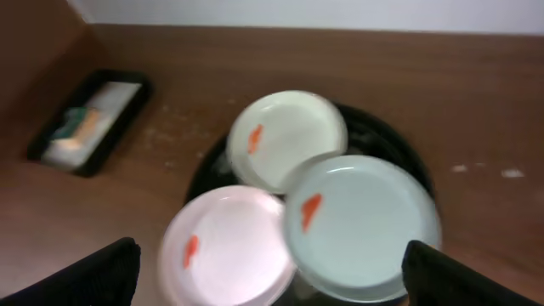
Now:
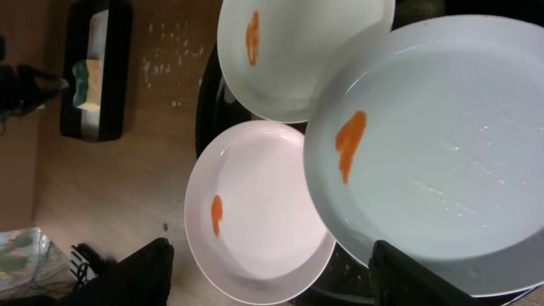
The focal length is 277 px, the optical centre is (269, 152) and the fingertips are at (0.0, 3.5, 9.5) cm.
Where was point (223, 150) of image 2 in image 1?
[211, 202]
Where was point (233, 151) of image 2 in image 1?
[220, 204]
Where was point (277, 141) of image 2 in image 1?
[256, 204]
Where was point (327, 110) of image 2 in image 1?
[298, 189]
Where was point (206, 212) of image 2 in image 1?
[179, 247]
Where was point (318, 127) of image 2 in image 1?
[292, 197]
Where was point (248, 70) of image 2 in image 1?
[246, 156]
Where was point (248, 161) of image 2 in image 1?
[230, 214]
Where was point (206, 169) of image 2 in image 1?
[192, 213]
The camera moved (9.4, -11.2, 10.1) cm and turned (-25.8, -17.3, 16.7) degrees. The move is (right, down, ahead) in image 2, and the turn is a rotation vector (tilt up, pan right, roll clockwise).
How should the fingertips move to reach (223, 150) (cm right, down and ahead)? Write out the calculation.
Same point in image 1: (211, 202)
Lens distortion: small
With the camera's turn undone = (211, 202) rotated by (25.8, 17.3, -16.7) degrees = (294, 78)
Parallax in y = 78 − 150 = -72 px
Pixels from centre = 78 − 152 = -74 px
Depth = (focal length × move down − pixels from centre × move ahead) / parallax = (277 × (-11.2) − (-74) × 10.1) / (-72) = (-3102.4 − (-747.4)) / (-72) = -2355 / (-72) = 32.7 cm
Right of the camera ≈ -5.5 cm
Down from the camera ≈ -0.1 cm
From the fingertips = (right, down, depth) − fingertips = (-5.5, -0.1, 32.7) − (0.0, 3.5, 9.5) = (-5.5, -3.6, 23.2) cm
Between the fingers? no
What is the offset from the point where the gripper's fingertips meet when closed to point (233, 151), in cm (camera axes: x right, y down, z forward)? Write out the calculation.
Same point in image 1: (220, 204)
Lens distortion: small
With the camera's turn undone = (220, 204) rotated by (25.8, 17.3, -16.7) degrees = (303, 77)
Parallax in y = 77 − 151 = -74 px
Pixels from centre = 77 − 152 = -75 px
Depth = (focal length × move down − pixels from centre × move ahead) / parallax = (277 × (-11.2) − (-75) × 10.1) / (-74) = (-3102.4 − (-757.5)) / (-74) = -2344.9 / (-74) = 31.7 cm
Right of the camera = (x − centre x) × depth / focal length = (233 − 269) × 31.7 / 277 = -4.1 cm
Down from the camera = (y − centre y) × depth / focal length = (151 − 152) × 31.7 / 277 = -0.1 cm
From the fingertips = (right, down, depth) − fingertips = (-4.1, -0.1, 31.7) − (0.0, 3.5, 9.5) = (-4.1, -3.6, 22.2) cm
Between the fingers? no
